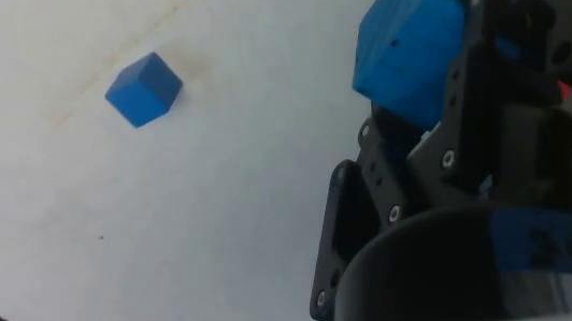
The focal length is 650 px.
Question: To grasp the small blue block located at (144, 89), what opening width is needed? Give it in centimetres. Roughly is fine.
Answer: ~4 centimetres.

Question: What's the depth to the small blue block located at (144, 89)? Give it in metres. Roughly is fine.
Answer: ~0.38 metres.

